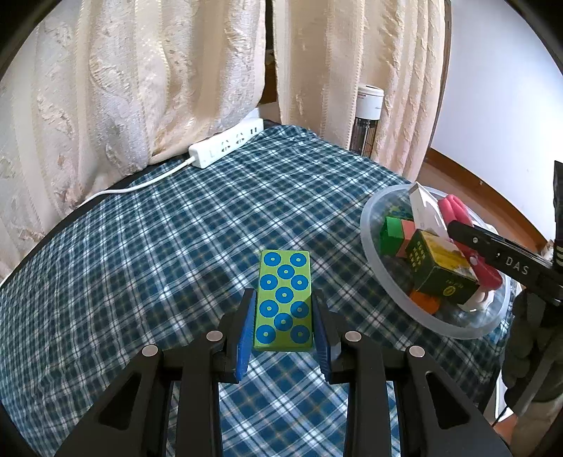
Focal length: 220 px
Pulled directly away from the camera, would the green printed block at column 282, row 322 lead the way ahead of the white power strip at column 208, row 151?
No
Moving at the same steady speed straight from the camera, which could the gripper reach last, the white power strip or the green printed block at column 282, row 322?
The white power strip
Rejecting the object shown higher in the frame, which of the white power strip or the green printed block at column 282, row 322 would be chosen?
The green printed block
